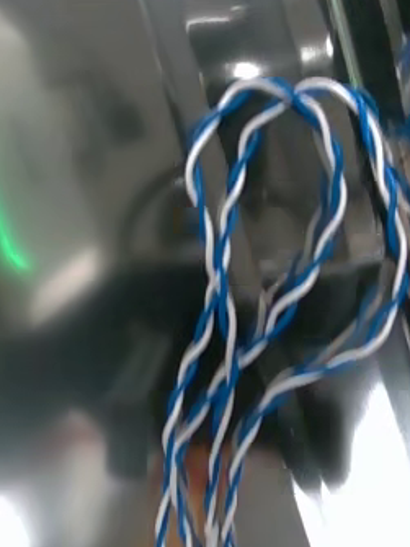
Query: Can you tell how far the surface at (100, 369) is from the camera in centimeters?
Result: 12.3cm
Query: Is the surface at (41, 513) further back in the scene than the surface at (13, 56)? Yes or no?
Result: yes
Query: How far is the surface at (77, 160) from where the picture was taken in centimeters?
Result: 11.3cm
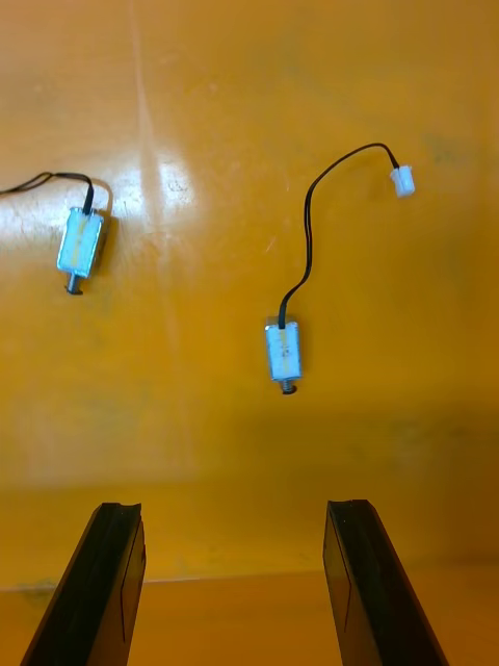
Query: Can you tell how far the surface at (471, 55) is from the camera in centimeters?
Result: 12.6cm
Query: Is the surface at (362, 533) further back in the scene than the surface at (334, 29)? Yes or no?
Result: no
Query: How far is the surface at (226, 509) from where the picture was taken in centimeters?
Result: 17.1cm
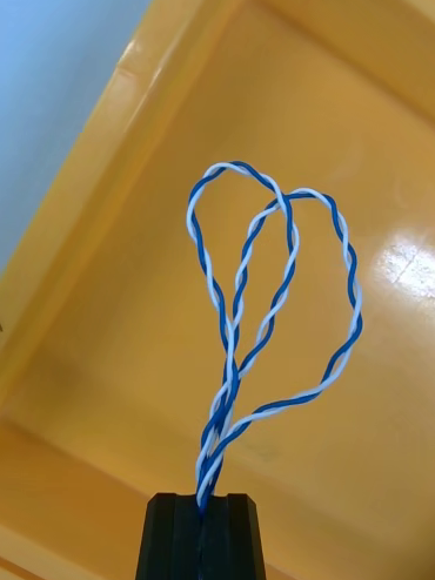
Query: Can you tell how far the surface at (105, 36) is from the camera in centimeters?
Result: 23.1cm
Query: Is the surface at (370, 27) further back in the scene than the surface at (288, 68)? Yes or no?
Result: no
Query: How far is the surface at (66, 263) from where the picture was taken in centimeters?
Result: 21.0cm
